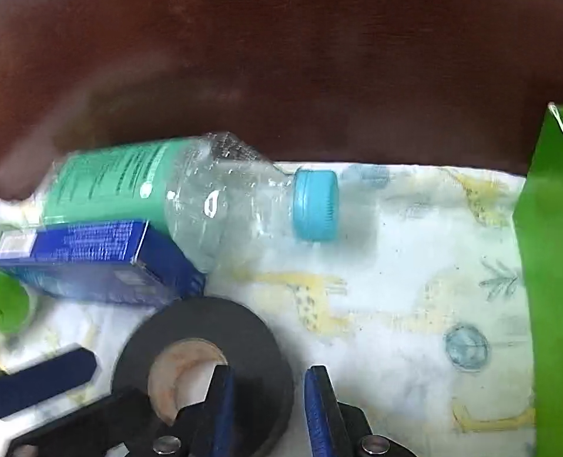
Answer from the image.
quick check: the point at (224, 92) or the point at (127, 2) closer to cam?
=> Closer: the point at (127, 2)
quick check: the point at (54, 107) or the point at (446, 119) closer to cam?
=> Closer: the point at (446, 119)
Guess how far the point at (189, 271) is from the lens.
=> 142 millimetres.
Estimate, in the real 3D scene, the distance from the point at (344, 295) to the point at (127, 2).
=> Close to 151 millimetres.
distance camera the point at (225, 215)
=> The camera is 141 millimetres from the point at (225, 215).
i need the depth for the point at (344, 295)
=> Somewhere near 151 millimetres.
